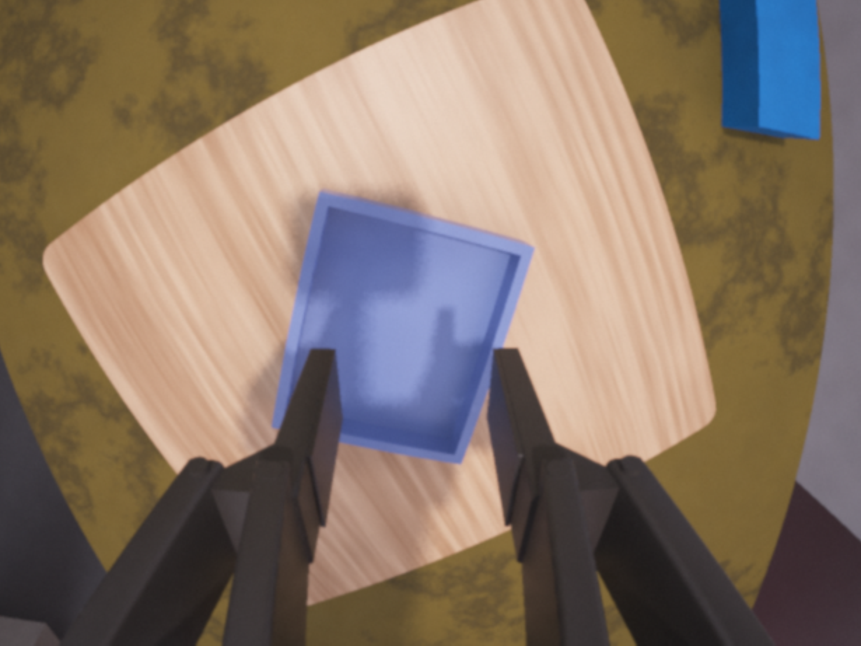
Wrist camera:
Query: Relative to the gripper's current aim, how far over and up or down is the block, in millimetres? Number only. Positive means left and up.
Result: -173, +102
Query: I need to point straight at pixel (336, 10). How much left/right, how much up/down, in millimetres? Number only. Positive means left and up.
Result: +34, +103
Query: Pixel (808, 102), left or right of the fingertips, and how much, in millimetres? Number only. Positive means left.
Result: -202
